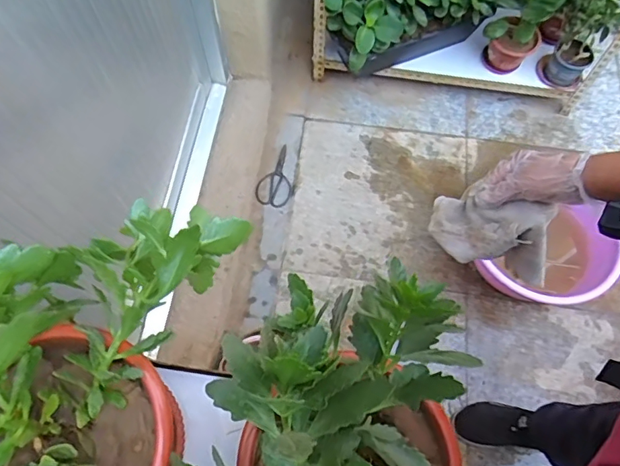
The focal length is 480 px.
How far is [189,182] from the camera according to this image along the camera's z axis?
1176mm

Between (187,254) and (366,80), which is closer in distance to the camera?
(187,254)

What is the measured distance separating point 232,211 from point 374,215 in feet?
1.24

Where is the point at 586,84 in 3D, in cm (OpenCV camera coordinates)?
(75.1, -40.3, 130.7)

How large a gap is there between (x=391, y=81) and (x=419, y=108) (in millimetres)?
115

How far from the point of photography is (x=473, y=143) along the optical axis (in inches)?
53.58

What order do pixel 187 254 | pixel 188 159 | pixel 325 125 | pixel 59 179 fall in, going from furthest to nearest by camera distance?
pixel 325 125, pixel 188 159, pixel 59 179, pixel 187 254

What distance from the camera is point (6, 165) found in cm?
59.4

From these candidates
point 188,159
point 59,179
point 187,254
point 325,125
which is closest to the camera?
point 187,254

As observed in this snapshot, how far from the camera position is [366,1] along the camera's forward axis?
44.08 inches

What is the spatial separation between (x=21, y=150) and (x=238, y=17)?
712 millimetres

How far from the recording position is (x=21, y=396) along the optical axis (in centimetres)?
26.8

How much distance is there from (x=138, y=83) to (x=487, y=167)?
929 millimetres

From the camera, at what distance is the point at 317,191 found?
1.32m

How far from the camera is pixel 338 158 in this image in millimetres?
1366

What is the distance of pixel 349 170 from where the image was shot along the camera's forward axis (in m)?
1.35

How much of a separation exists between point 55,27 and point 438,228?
581 mm

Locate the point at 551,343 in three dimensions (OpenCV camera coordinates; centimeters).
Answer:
(58.2, 26.6, 115.6)

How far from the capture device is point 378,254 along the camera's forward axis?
4.101 feet

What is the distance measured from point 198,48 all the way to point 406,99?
60.7 cm

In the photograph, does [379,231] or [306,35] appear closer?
[379,231]

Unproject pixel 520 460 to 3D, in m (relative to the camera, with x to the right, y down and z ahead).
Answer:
(0.468, 0.505, 1.066)
